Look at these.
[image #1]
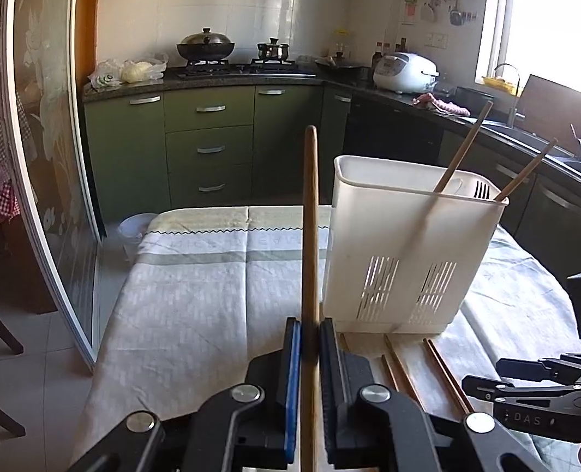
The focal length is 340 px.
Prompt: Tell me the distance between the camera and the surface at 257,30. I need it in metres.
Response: The image puts the surface at 257,30 at a depth of 1.91 m.

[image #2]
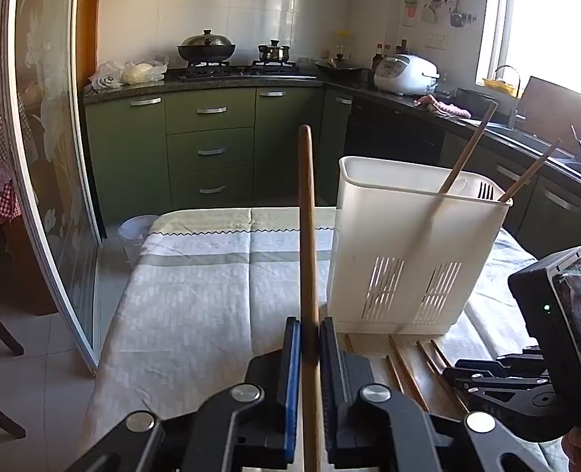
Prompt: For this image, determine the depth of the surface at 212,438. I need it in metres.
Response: The distance between the lens and the surface at 212,438 is 0.06 m.

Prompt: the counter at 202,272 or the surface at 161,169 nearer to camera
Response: Looking at the counter at 202,272 and the surface at 161,169, what sits nearer the lens is the counter at 202,272.

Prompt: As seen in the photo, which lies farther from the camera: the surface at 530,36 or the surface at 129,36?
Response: Comparing how far the surface at 530,36 and the surface at 129,36 are from the camera, the farther is the surface at 129,36.

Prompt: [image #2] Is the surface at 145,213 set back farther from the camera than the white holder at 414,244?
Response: Yes.

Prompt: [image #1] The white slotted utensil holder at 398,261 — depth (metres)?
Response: The distance between the lens and the white slotted utensil holder at 398,261 is 0.27 m.

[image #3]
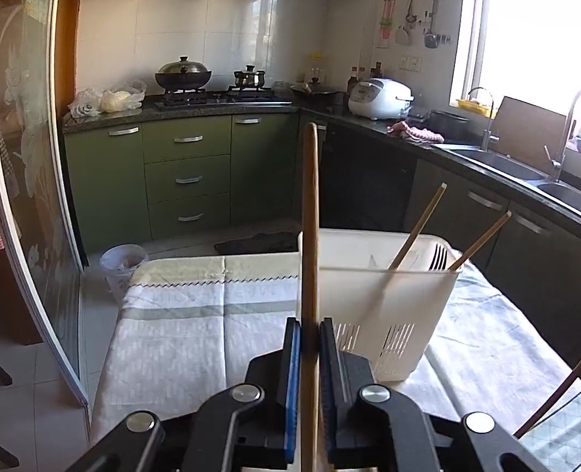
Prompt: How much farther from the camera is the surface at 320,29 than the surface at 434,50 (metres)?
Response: Along the optical axis, the surface at 320,29 is offset behind the surface at 434,50 by 0.63 m.

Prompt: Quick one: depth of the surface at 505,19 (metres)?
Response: The image puts the surface at 505,19 at a depth of 1.20 m.

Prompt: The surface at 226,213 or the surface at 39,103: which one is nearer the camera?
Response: Between the surface at 226,213 and the surface at 39,103, the one that comes first in depth is the surface at 39,103.

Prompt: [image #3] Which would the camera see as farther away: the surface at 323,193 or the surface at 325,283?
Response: Comparing how far the surface at 323,193 and the surface at 325,283 are from the camera, the farther is the surface at 323,193.

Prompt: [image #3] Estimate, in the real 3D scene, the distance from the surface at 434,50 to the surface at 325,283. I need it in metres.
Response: Between the surface at 434,50 and the surface at 325,283, the distance is 1.83 m.

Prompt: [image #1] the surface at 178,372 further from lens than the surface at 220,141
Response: No.

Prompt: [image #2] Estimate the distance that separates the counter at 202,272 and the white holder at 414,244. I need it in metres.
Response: The counter at 202,272 and the white holder at 414,244 are 0.25 m apart.

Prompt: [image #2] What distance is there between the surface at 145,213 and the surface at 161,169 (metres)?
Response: Straight-line distance, the surface at 145,213 to the surface at 161,169: 0.26 m.

